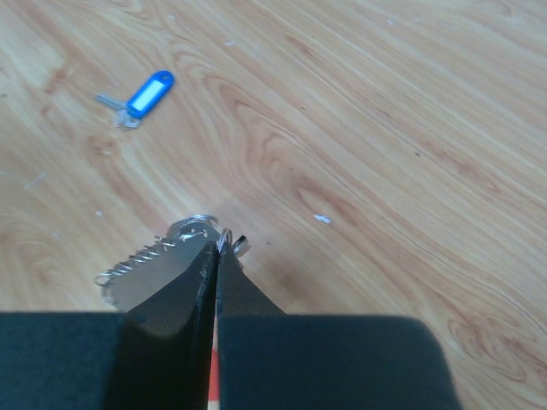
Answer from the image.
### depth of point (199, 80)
Around 11.8in.

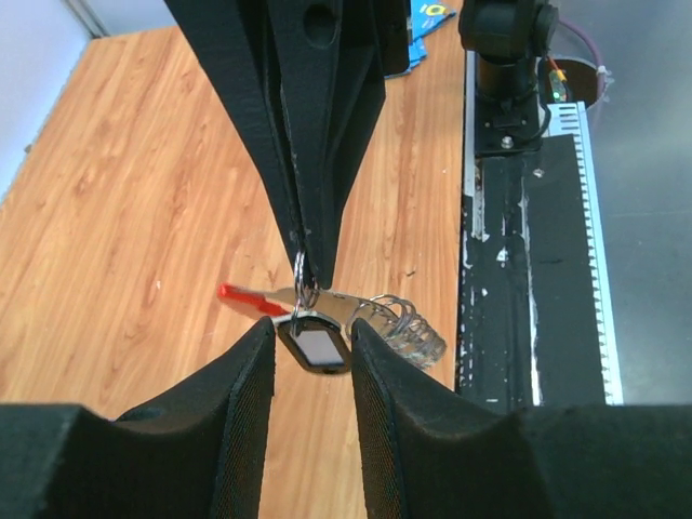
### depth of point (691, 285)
Around 16.9in.

